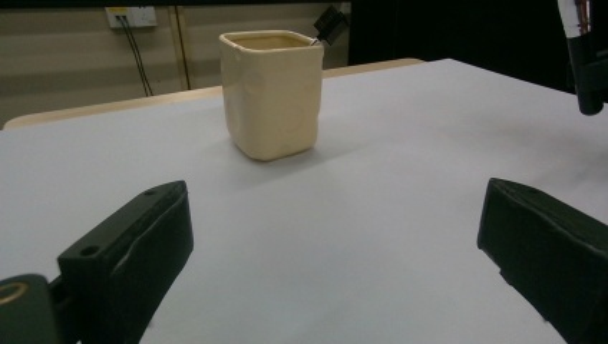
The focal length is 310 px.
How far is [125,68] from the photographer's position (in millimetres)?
1286

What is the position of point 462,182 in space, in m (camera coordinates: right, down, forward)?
(0.153, 0.010, 0.301)

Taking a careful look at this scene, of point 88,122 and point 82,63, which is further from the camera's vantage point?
point 82,63

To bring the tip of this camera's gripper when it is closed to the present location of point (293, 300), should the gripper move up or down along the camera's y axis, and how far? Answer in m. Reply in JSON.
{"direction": "down", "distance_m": 0.071}

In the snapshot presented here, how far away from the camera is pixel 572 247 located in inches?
2.49

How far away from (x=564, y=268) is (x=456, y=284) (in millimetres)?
156

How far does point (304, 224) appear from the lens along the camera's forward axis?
0.804 feet

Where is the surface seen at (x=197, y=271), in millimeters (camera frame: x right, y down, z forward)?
(-71, 65, 204)

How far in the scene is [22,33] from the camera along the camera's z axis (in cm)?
106.0

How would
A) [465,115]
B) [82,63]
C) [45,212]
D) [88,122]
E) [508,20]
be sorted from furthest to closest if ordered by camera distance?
[82,63] → [508,20] → [465,115] → [88,122] → [45,212]

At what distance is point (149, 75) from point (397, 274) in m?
1.459

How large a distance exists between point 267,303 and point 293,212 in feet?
0.271

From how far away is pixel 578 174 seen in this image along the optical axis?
323mm

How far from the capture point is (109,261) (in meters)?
0.058

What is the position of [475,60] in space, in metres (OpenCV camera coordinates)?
(0.633, -0.413, 1.146)

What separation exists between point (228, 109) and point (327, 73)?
37.2cm

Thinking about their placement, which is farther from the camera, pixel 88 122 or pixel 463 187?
pixel 88 122

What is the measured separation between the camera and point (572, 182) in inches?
12.19

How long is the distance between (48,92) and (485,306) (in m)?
1.517

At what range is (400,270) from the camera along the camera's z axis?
0.212 m

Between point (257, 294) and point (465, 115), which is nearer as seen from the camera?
point (257, 294)

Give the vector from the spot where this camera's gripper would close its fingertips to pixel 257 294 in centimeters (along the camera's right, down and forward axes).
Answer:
(-3.9, 6.8, 7.9)

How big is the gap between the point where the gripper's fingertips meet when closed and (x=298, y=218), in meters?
0.140

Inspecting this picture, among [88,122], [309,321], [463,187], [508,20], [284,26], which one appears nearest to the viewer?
[309,321]

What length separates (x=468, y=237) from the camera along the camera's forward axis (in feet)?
0.790

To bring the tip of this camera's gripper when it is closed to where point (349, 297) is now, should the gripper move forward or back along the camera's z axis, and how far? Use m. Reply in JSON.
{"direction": "forward", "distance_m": 0.079}

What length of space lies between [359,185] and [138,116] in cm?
29.1
